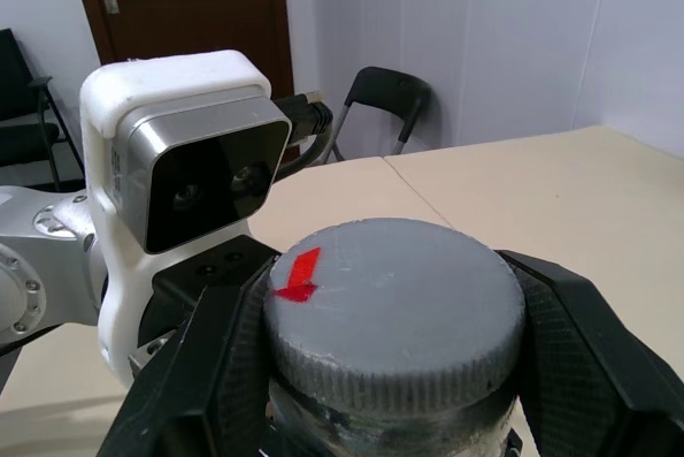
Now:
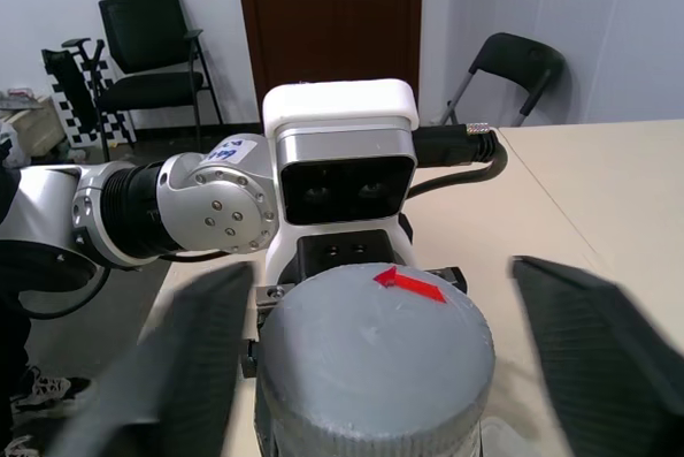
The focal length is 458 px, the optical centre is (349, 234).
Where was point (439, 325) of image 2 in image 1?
moved
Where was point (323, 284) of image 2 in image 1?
moved
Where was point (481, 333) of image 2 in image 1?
moved
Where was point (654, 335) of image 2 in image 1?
on the gripper
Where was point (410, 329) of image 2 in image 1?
moved
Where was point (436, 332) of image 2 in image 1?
moved
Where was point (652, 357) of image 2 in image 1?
on the gripper
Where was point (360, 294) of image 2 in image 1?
moved
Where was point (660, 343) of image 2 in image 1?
on the gripper
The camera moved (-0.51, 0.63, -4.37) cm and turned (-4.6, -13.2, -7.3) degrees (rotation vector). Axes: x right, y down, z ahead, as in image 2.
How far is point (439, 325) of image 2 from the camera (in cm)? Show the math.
Same point in image 1: it moved, so can't triangulate
Estimated depth: about 8.3 cm
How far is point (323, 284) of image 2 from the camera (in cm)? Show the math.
Same point in image 1: it moved, so can't triangulate
Estimated depth: about 9.3 cm
